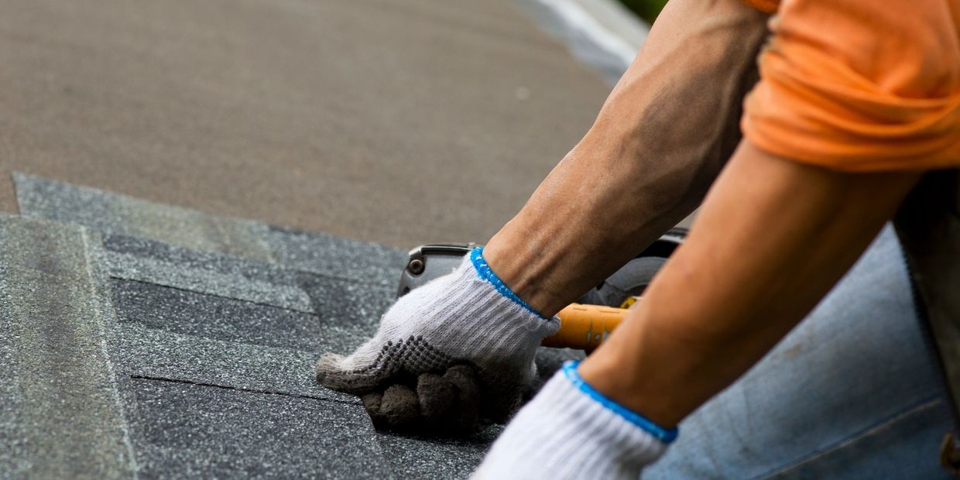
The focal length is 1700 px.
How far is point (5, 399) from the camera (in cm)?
116.1
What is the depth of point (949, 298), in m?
1.073
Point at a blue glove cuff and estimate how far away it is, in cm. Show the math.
Location: (616, 406)
Opposite edges: (562, 368), (672, 440)
Size in pixels = √((672 − 562)² + (440 − 368)²) = 131 px
Real size ≈ 8.1 cm
Distance = focal length × real size ÷ size in pixels = 1700 × 8.1 ÷ 131 = 105.1 cm
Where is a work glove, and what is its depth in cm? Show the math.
Location: (445, 355)
Opposite edges: (330, 388), (557, 319)
Size in pixels = √((557 − 330)² + (388 − 319)²) = 237 px
Real size ≈ 17.9 cm
Distance = focal length × real size ÷ size in pixels = 1700 × 17.9 ÷ 237 = 128.4 cm
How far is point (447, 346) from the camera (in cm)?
128.0
